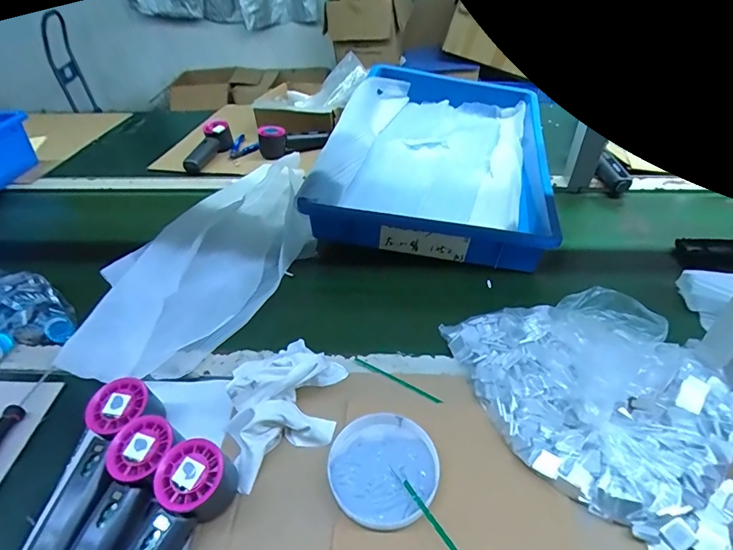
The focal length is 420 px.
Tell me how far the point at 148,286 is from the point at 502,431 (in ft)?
1.542

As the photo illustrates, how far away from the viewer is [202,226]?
629mm

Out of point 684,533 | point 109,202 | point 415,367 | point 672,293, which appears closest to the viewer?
point 684,533

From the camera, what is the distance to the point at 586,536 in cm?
35.9

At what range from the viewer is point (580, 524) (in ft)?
1.199

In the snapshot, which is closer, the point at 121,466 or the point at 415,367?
the point at 121,466

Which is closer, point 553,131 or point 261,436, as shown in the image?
point 261,436

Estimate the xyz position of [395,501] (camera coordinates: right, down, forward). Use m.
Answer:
(0.026, 0.201, 0.377)

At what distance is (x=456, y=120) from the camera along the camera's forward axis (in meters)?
0.958

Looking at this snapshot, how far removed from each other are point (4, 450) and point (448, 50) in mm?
2468

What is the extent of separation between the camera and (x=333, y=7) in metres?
2.107

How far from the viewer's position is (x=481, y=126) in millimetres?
945

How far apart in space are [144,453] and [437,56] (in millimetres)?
2464

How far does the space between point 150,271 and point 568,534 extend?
1.841 feet

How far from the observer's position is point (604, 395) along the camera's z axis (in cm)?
37.3

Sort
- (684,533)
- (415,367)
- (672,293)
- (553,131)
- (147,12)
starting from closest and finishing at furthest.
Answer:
1. (684,533)
2. (415,367)
3. (672,293)
4. (553,131)
5. (147,12)

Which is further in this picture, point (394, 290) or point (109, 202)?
point (109, 202)

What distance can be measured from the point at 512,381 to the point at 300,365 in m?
0.221

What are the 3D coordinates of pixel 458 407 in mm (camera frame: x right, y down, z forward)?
(98, 140, 449)

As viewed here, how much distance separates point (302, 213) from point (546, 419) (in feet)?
1.349

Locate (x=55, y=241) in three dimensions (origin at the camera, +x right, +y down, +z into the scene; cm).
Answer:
(-54.6, -6.0, 74.6)

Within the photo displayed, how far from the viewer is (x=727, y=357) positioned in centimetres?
42.6

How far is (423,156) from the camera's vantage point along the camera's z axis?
842 millimetres
